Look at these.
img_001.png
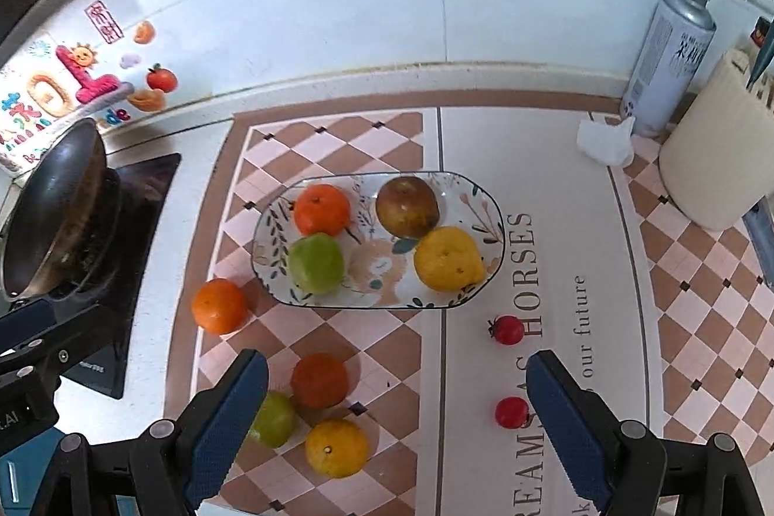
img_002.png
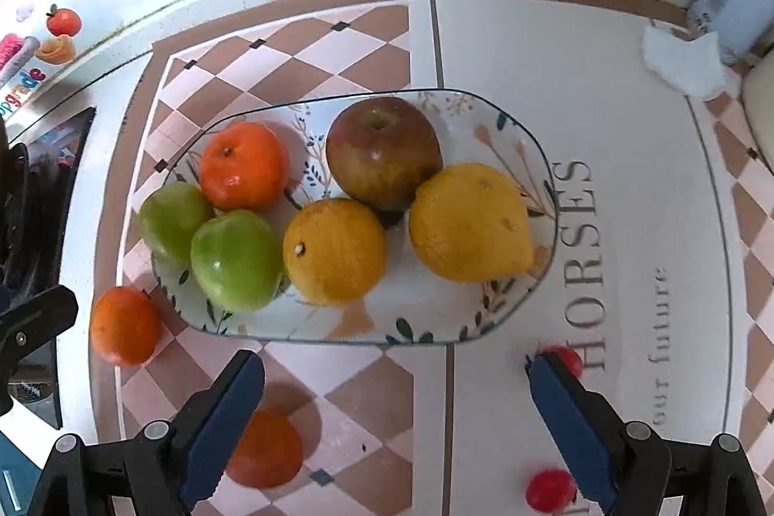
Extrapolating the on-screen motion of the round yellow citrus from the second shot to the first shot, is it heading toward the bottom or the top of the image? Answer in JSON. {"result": "the bottom"}
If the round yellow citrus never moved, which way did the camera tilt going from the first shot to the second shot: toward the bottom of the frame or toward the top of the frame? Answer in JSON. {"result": "toward the bottom of the frame"}
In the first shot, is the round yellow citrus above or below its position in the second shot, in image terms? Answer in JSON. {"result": "below"}
